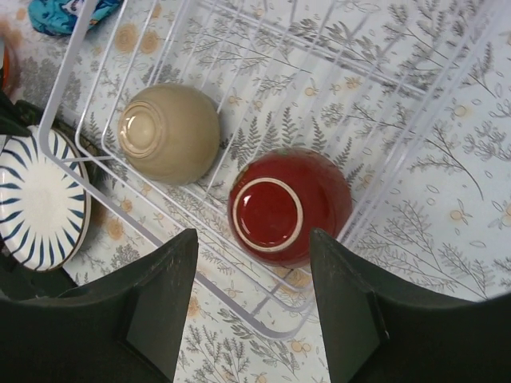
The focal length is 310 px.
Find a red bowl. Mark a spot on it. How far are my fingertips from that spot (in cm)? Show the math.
Where the fingertips would meet: pixel (252, 235), depth: about 14.9 cm
Red bowl: pixel (291, 191), depth: about 24.0 cm
Forward = object depth - fingertip depth = 24.0 - 14.9 = 9.1 cm
Right of the fingertips: about 2.9 cm
Down from the fingertips: about -2.1 cm
Straight-line distance = sqrt(forward^2 + right^2 + down^2) = sqrt(9.1^2 + 2.9^2 + (-2.1)^2) = 9.8 cm
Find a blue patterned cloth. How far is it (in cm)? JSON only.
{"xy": [53, 17], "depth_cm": 42.4}
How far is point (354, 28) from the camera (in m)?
0.298
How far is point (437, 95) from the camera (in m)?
0.273
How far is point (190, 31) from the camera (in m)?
0.371
